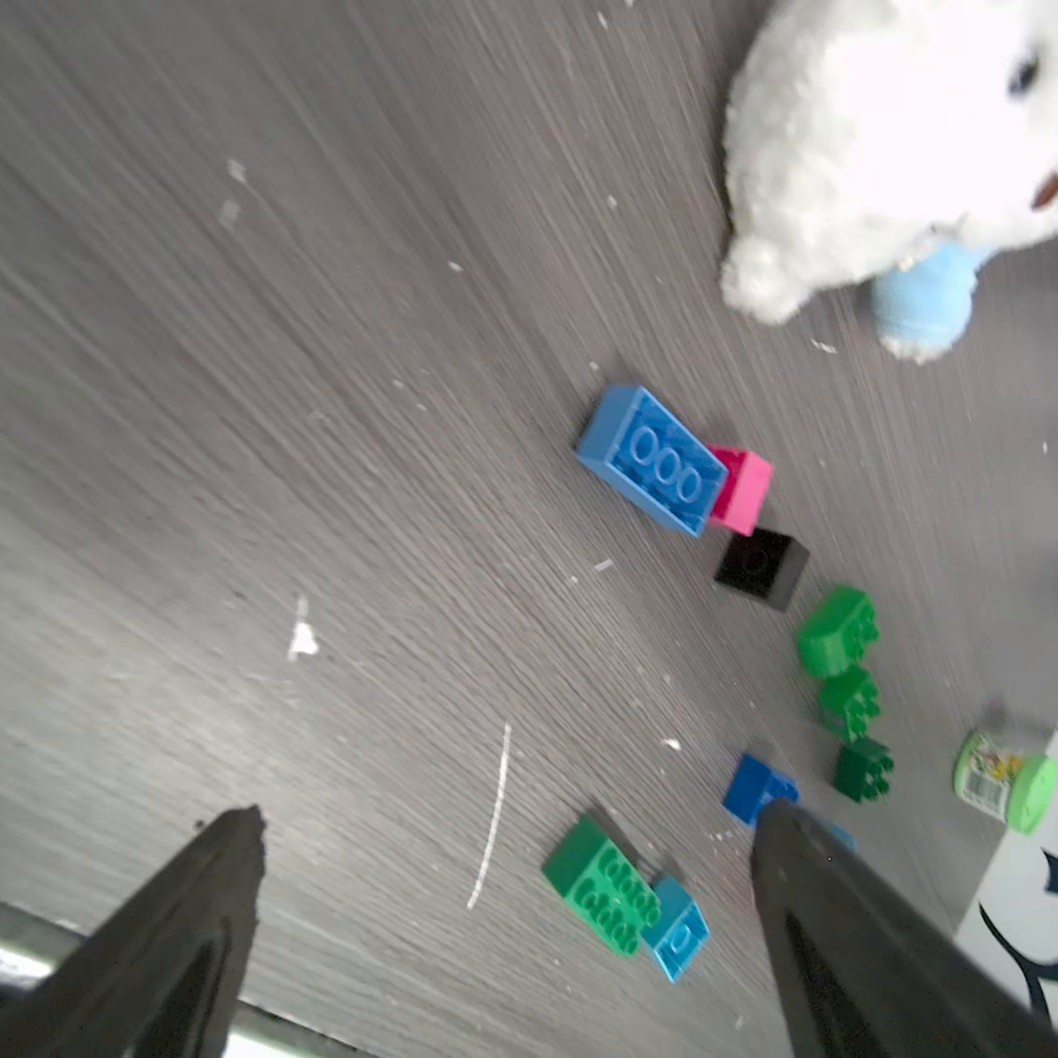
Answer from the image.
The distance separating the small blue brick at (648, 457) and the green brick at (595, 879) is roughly 18.0 centimetres.
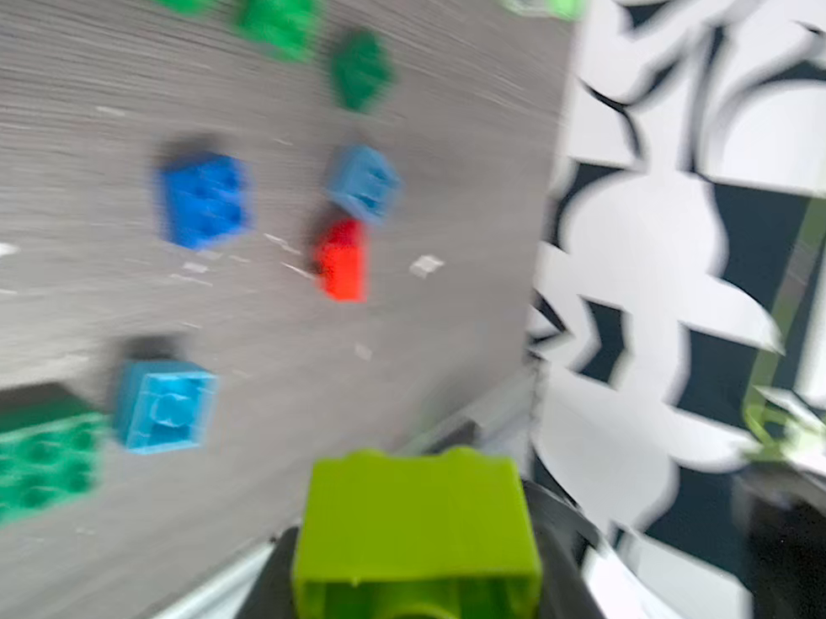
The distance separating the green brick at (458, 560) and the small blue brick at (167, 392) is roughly 21.3 centimetres.
